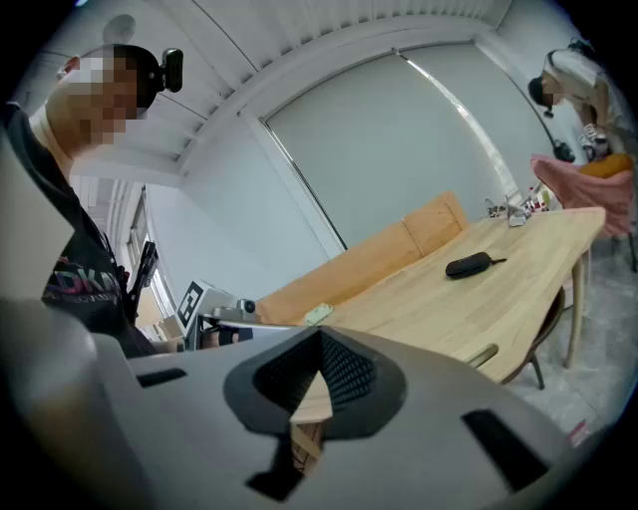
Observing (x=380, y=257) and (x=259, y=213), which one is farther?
(x=259, y=213)

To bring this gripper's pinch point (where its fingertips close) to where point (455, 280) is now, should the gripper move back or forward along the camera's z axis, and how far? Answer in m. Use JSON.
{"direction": "forward", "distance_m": 0.306}

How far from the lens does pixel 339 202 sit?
1.098 meters

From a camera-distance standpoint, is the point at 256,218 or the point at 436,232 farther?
the point at 256,218

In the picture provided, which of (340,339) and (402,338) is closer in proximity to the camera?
(340,339)

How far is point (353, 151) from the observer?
1040 millimetres

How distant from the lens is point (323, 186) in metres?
1.115

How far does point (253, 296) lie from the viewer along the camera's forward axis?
117.3cm

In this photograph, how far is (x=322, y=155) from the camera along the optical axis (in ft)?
3.588

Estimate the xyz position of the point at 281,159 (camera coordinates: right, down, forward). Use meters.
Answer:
(-0.278, -0.678, 0.996)

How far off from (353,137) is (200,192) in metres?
1.526

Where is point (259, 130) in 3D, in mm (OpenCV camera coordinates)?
(-500, -1013, 1013)

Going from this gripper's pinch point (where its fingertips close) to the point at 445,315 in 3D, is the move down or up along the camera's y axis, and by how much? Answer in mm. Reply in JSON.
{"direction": "down", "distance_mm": 125}

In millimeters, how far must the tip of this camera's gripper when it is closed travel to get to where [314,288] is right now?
900

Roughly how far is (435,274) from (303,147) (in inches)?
51.12

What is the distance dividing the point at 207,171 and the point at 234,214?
2.059 feet

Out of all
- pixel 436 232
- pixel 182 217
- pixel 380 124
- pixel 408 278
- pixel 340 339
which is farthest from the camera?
pixel 182 217

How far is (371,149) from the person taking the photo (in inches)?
39.84

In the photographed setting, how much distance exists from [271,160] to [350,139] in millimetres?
651

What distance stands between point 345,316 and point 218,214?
1325mm

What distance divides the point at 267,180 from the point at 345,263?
2.750ft

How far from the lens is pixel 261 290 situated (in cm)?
114.8

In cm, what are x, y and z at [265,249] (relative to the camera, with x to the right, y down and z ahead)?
(-40.7, -1.0, 110.4)

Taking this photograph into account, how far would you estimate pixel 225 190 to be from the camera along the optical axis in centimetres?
115.1

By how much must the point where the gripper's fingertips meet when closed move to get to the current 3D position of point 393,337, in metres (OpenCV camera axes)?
(0.227, 0.203, 0.274)

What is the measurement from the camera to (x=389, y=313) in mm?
509

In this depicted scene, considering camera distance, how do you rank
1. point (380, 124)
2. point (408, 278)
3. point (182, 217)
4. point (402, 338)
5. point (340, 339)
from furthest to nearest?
point (182, 217), point (380, 124), point (408, 278), point (402, 338), point (340, 339)
